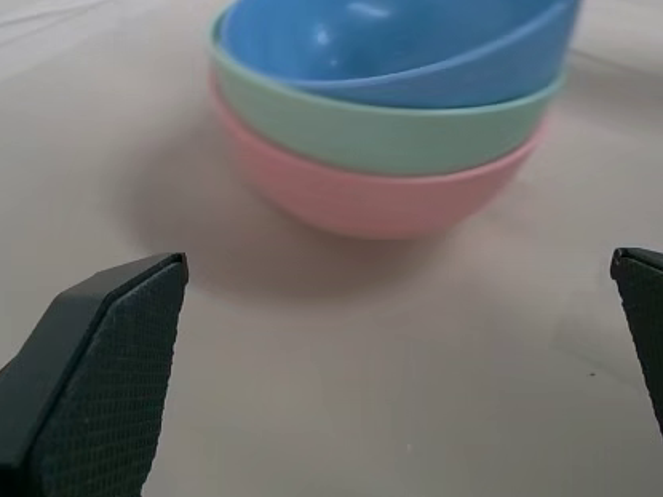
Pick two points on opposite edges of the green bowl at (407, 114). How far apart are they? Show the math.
Actual size ≈ 10.5 cm
Opposite edges: (217, 80), (528, 137)
Size in the image = √((528 - 217)² + (137 - 80)²) = 316 px
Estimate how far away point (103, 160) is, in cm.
26.8
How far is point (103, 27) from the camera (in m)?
0.353
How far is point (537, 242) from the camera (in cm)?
24.9
